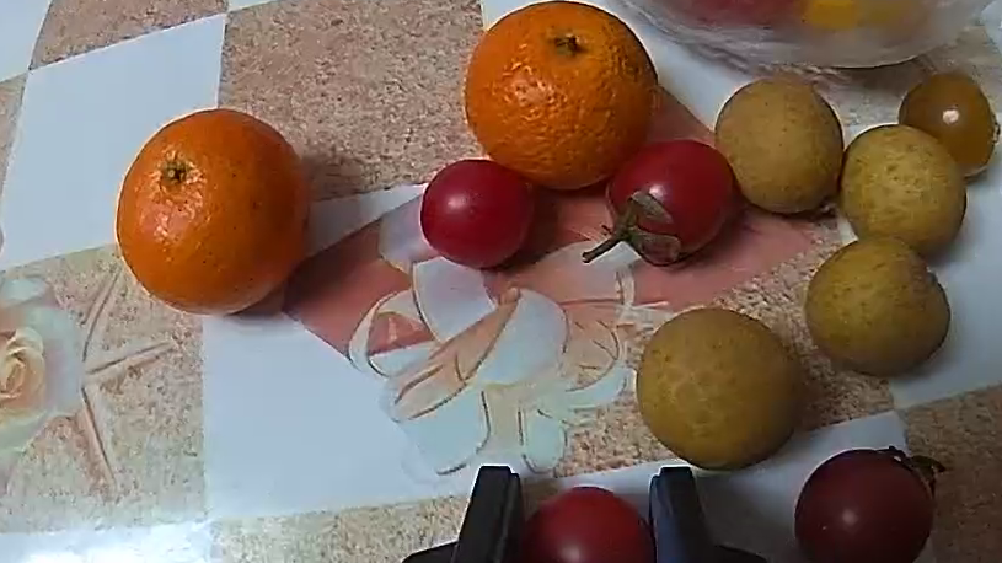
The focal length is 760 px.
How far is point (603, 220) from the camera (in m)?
0.15
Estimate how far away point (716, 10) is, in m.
0.14
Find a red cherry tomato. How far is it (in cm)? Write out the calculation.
Location: (480, 207)
Edge pixels: (423, 199), (530, 226)
Apparent size = √((530 - 423)² + (226 - 199)²) = 110 px
Actual size ≈ 2.0 cm
Depth = focal length · actual size / apparent size = 760 · 2.0 / 110 = 13.8 cm
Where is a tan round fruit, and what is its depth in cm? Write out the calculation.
Location: (718, 379)
Edge pixels: (638, 369), (797, 409)
Apparent size = √((797 - 638)² + (409 - 369)²) = 164 px
Actual size ≈ 2.6 cm
Depth = focal length · actual size / apparent size = 760 · 2.6 / 164 = 12.0 cm
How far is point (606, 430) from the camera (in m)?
0.13
